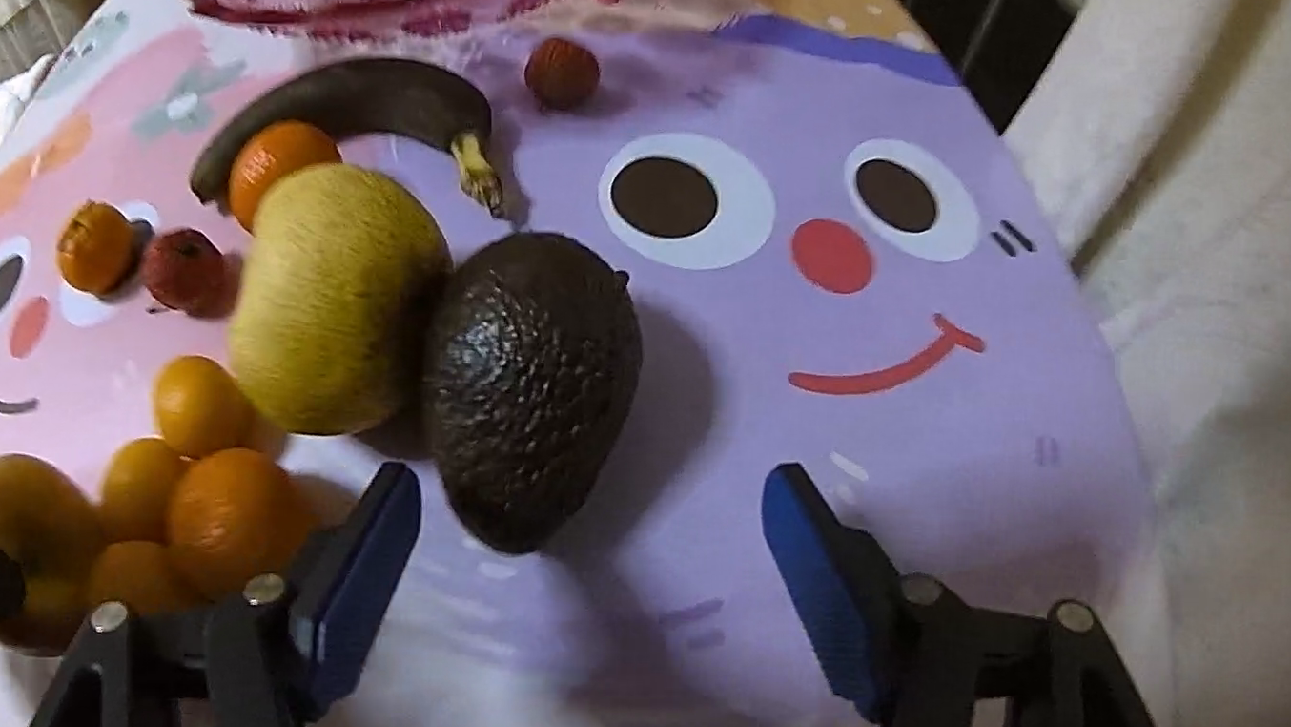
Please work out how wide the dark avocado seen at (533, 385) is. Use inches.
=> That'd be about 2.0 inches.
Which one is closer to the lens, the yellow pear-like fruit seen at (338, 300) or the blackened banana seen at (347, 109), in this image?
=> I'd say the yellow pear-like fruit.
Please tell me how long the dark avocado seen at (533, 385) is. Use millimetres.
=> Around 78 millimetres, longest side.
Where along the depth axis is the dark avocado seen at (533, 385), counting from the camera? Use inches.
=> The dark avocado seen at (533, 385) sits about 5.0 inches away.
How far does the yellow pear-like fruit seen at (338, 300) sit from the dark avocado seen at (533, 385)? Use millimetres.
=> About 49 millimetres apart.
